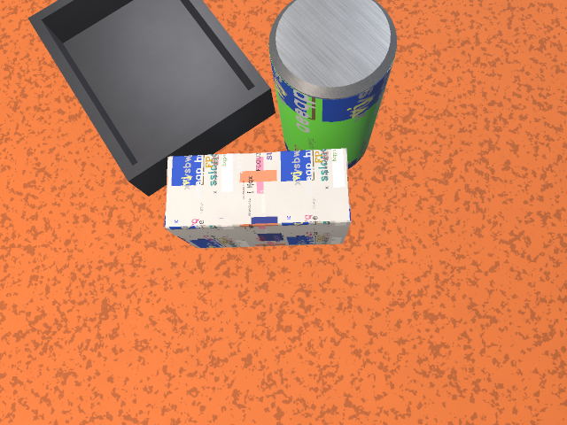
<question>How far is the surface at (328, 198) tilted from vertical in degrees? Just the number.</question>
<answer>90</answer>
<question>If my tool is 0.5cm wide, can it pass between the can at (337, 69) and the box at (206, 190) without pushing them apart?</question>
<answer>yes</answer>
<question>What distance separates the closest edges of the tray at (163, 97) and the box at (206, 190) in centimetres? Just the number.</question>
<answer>2.0</answer>
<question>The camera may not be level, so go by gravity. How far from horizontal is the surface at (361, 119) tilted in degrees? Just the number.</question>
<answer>90</answer>
